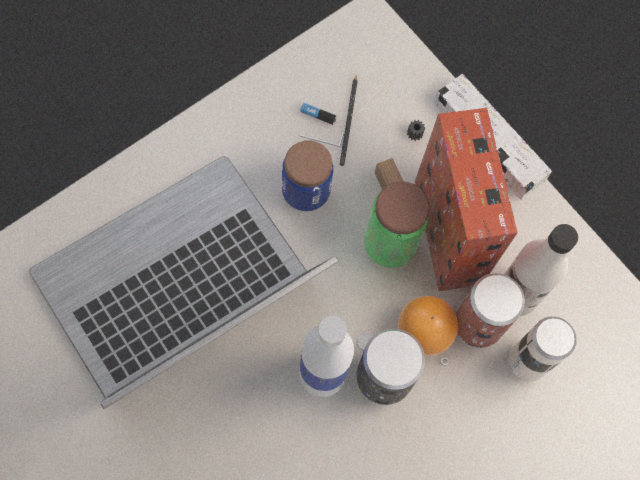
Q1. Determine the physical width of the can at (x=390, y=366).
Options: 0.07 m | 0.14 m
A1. 0.07 m

